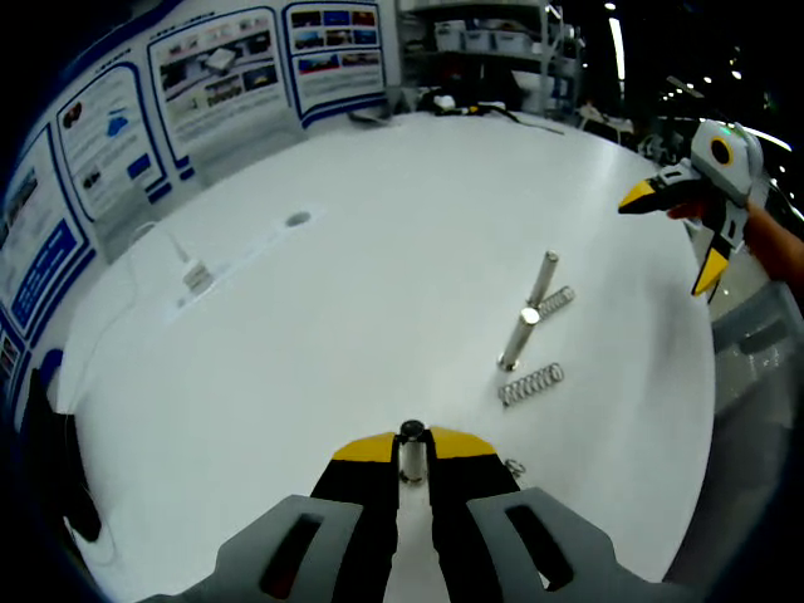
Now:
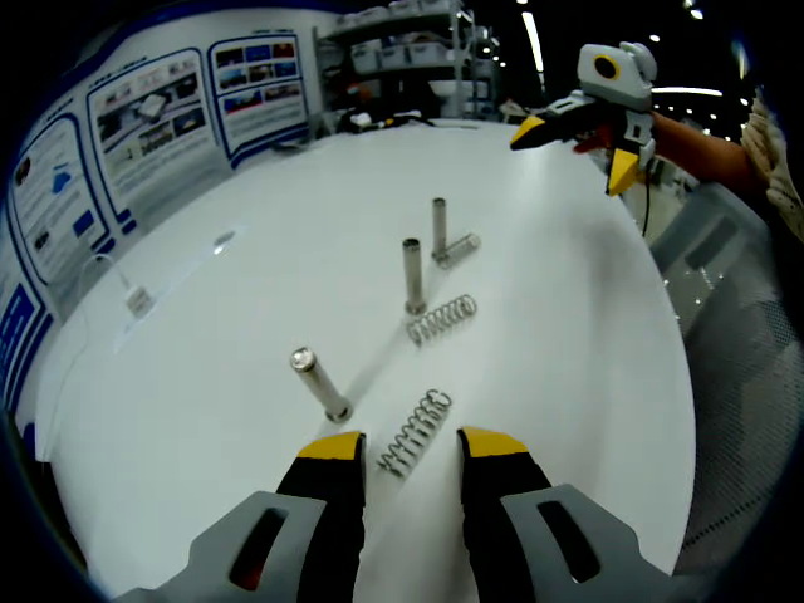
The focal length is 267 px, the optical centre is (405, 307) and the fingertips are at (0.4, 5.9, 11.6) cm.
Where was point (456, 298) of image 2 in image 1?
[546, 365]
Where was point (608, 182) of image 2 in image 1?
[697, 281]
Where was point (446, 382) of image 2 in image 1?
[517, 441]
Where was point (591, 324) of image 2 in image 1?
[644, 392]
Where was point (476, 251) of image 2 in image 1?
[568, 305]
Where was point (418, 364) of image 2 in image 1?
[502, 426]
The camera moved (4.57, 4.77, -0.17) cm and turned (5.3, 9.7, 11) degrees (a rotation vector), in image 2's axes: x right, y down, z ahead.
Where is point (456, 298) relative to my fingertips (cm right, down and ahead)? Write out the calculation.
Match in image 1: (546, 365)
Lens distortion: large, but it has little effect on this depth
With the camera's turn undone = (546, 365) rotated by (-5.3, -9.7, -11) degrees = (505, 363)
Shift in y = 363 − 298 = 65 px
Pixels from centre = 363 − 307 = 56 px
Depth = (focal length × move down − pixels from centre × move ahead) / shift = (267 × 4.77 − 56 × (-0.17)) / 65 = (1273.59 − (-9.52)) / 65 = 1283.11 / 65 = 19.7 cm
Right of the camera = (x − centre x) × depth / focal length = (456 − 405) × 19.7 / 267 = 3.8 cm
Down from the camera = (y − centre y) × depth / focal length = (298 − 307) × 19.7 / 267 = -0.7 cm
From the fingertips = (right, down, depth) − fingertips = (3.8, -0.7, 19.7) − (0.4, 5.9, 11.6) = (3.4, -6.6, 8.1) cm
Would closing now pinch that exact spot? no
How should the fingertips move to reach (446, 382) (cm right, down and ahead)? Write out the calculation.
Match in image 1: (517, 441)
Lens distortion: too large to triangulate
Depth by eye ≈ 15.6 cm
Right of the camera ≈ 2.5 cm
Down from the camera ≈ 4.5 cm
From the fingertips = (right, down, depth) − fingertips = (2.5, 4.5, 15.6) − (0.4, 5.9, 11.6) = (2.1, -1.4, 4.0) cm
Would closing now pinch that exact spot? no
